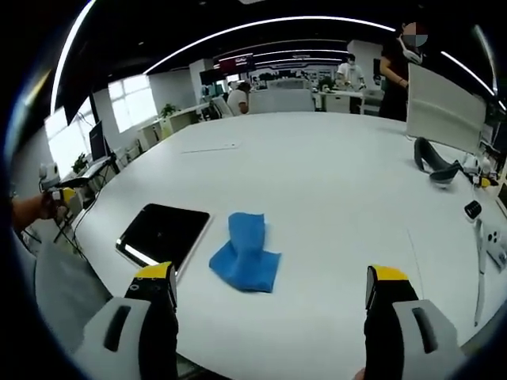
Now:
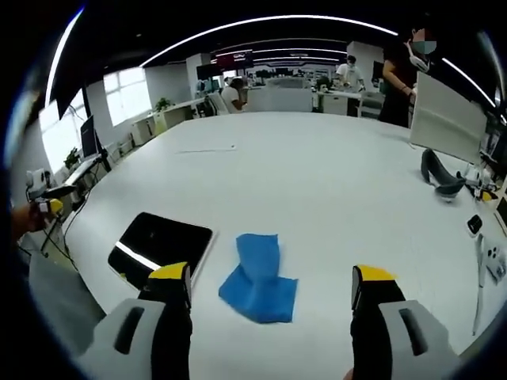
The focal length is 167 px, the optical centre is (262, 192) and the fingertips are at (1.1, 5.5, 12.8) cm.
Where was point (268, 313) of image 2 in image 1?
[249, 282]
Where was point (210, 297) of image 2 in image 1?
[202, 268]
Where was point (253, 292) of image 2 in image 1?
[237, 263]
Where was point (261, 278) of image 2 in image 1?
[245, 250]
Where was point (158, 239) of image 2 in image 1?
[162, 225]
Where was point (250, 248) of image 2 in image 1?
[239, 225]
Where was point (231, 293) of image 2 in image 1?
[220, 264]
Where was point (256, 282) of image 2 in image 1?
[240, 254]
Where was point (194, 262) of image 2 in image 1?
[190, 242]
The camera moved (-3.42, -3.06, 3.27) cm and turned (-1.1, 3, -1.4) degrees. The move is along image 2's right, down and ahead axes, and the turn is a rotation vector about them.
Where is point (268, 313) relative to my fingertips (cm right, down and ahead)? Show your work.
Match in image 1: (249, 282)
Lens distortion: too large to triangulate
Depth ≈ 15.4 cm
Right of the camera ≈ 0.6 cm
Down from the camera ≈ 13.8 cm
Offset = (right, down, depth) - fingertips = (0.6, 13.8, 15.4) - (1.1, 5.5, 12.8) = (-0.5, 8.3, 2.6) cm
Would closing now pinch that exact spot? no
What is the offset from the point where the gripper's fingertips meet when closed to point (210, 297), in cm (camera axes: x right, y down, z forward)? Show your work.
Match in image 1: (202, 268)
Lens distortion: too large to triangulate
Depth ≈ 18.0 cm
Right of the camera ≈ -6.8 cm
Down from the camera ≈ 13.7 cm
Offset = (right, down, depth) - fingertips = (-6.8, 13.7, 18.0) - (1.1, 5.5, 12.8) = (-7.9, 8.2, 5.2) cm
Would closing now pinch that exact spot? no
